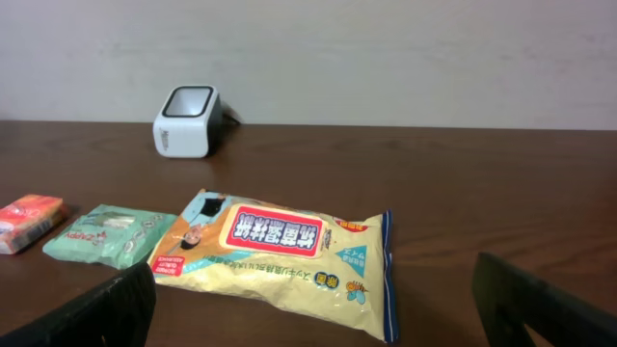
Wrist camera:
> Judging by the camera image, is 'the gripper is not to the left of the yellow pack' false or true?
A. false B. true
B. true
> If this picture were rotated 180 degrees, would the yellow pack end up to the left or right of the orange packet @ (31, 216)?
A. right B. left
B. left
